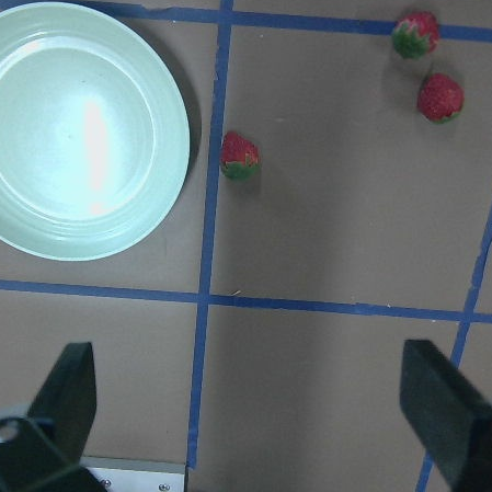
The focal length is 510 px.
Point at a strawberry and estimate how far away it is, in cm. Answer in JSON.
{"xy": [414, 36], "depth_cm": 35.7}
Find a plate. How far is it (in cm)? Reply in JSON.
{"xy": [61, 129], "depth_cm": 40.8}
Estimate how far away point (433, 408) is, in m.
0.123
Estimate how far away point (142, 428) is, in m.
0.509
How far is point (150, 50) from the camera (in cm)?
36.9
